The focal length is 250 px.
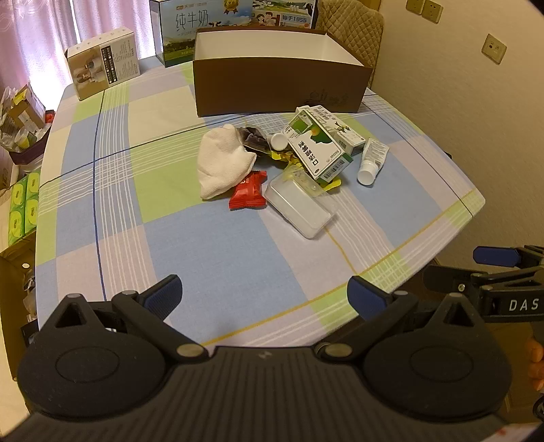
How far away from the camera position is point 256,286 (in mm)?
279

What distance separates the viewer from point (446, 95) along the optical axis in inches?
29.00

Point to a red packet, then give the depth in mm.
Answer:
(248, 194), 325 mm

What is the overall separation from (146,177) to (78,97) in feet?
1.34

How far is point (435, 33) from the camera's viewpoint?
0.63 meters

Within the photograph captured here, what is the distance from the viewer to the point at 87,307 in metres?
0.07

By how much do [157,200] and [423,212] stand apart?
16.22 inches

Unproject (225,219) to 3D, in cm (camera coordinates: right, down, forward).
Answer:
(-5.1, 0.4, 32.5)

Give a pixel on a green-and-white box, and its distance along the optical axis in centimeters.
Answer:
(318,149), 33.6 centimeters

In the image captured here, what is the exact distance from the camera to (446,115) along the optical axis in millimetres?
781

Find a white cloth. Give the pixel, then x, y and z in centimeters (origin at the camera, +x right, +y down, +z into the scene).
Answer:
(223, 163), at (-5.5, -7.0, 32.5)

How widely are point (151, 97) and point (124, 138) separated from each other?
14.8cm

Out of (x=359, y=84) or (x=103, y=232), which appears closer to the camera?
(x=103, y=232)

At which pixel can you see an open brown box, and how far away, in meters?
(279, 88), 0.428 meters

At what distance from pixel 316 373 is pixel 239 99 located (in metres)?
0.46

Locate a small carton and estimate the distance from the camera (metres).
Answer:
[103,63], 0.449 metres

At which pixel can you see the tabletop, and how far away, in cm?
(101,203), 32.4 cm

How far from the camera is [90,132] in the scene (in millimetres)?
414

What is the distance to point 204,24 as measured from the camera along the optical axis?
531 mm

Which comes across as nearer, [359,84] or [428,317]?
[428,317]

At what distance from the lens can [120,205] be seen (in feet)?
1.06

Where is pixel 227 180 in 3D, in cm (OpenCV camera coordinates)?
(-4.8, -4.7, 32.2)

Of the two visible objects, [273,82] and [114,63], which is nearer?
[273,82]
